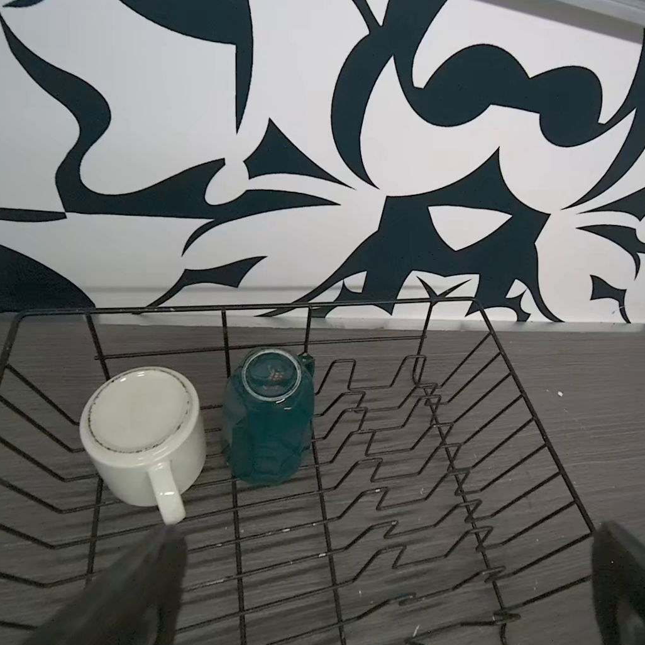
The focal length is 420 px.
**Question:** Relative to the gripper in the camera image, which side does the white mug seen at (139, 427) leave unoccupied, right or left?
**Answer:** right

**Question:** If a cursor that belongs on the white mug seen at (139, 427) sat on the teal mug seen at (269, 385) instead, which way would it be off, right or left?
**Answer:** right

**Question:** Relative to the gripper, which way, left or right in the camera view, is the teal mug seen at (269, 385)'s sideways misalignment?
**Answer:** left

